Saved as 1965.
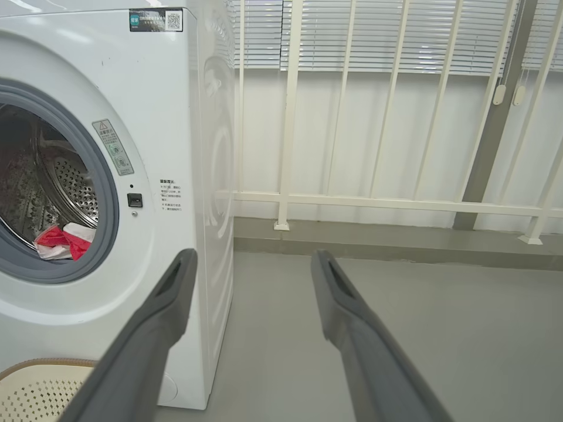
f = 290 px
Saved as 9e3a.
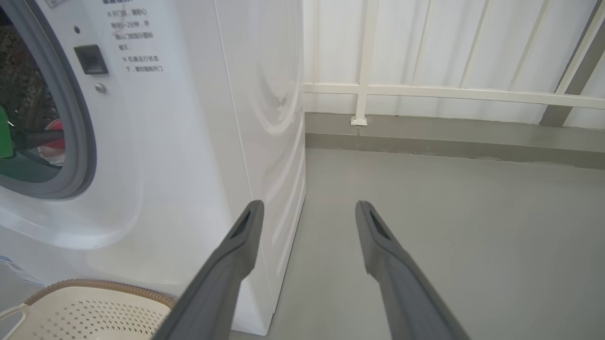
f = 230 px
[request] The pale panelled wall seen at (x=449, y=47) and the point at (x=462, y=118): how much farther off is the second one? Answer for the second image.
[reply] by 169mm
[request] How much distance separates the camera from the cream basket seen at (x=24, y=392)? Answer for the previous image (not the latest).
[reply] Looks like 467mm.
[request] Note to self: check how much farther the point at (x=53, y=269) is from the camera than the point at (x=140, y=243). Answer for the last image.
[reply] Roughly 118mm farther from the camera.
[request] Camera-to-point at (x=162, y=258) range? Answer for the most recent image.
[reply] It's 306mm away.
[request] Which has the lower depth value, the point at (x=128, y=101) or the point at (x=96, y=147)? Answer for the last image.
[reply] I'd say the point at (x=128, y=101).
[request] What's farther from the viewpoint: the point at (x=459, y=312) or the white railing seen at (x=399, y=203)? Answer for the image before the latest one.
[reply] I'd go with the white railing seen at (x=399, y=203).
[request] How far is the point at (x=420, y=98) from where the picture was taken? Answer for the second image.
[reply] The depth is 1120mm.
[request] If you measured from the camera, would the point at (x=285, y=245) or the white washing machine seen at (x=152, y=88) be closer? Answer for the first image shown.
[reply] The white washing machine seen at (x=152, y=88) is closer.
